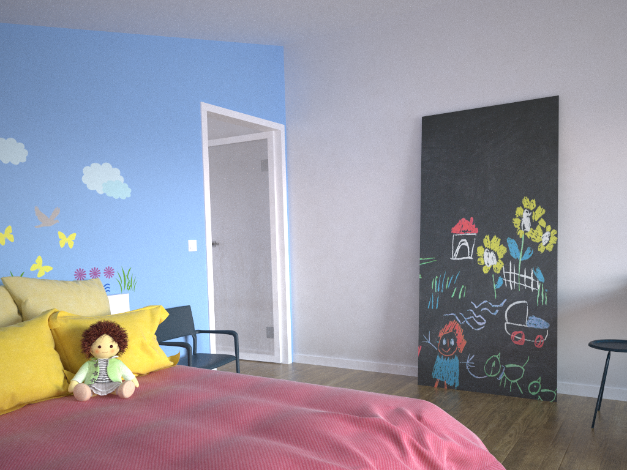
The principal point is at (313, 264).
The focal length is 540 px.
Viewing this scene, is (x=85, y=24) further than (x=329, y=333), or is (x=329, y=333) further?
(x=329, y=333)

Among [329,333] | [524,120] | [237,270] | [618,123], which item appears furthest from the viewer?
[237,270]

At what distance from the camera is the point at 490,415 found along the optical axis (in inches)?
130

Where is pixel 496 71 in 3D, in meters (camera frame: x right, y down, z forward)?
(1.30, -1.37, 3.83)

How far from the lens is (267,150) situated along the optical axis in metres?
4.82

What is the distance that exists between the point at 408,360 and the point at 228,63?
2.71 meters

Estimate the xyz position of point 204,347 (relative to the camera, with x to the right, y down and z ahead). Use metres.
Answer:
(-0.80, 0.61, 3.97)

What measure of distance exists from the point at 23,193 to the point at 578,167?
3.37 meters

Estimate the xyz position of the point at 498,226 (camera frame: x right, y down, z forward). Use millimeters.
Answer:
(1288, -269, 3771)

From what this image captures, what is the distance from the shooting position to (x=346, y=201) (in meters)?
4.55

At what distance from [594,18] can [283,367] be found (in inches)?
136

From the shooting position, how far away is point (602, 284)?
355 centimetres

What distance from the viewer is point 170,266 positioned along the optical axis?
3.70 m

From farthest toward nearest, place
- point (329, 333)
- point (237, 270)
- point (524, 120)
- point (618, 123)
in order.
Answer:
point (237, 270) > point (329, 333) > point (524, 120) > point (618, 123)

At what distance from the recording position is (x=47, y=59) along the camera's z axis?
2.96 m

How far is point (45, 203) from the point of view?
9.68 feet

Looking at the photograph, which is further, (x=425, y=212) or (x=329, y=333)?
(x=329, y=333)

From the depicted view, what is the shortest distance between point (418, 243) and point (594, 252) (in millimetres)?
1226

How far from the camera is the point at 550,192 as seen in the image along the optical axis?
142 inches

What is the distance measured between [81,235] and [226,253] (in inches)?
80.3

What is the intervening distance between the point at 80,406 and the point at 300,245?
9.46 ft

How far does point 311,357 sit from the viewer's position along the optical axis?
481cm

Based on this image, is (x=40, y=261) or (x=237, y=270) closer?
(x=40, y=261)
